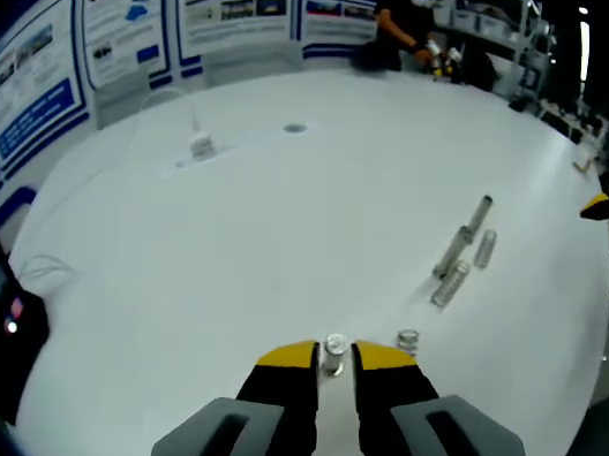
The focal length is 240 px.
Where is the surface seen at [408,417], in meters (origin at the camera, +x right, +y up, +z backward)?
(0.025, -0.049, -0.045)

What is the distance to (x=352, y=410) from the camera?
0.126 metres

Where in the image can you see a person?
[400,14]

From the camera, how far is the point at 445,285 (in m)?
0.186

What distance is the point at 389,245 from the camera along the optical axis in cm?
22.5

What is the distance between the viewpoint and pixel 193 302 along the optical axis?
18.7 cm

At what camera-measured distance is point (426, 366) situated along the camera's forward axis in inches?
5.57

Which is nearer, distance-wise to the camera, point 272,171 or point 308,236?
point 308,236

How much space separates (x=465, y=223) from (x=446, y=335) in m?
0.147

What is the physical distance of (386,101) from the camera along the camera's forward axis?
22.65 inches

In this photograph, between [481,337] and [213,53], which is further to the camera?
[213,53]

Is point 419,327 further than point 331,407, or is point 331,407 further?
point 419,327

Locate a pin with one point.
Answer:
(336,350)

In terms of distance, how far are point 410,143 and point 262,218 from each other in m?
0.298

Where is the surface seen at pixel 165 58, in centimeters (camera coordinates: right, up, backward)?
(-108.9, 125.8, -128.9)

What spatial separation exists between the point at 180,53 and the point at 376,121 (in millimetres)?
1788

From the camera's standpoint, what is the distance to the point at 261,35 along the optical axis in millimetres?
1531

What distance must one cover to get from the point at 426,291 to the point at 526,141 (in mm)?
742

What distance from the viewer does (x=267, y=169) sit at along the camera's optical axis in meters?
0.323
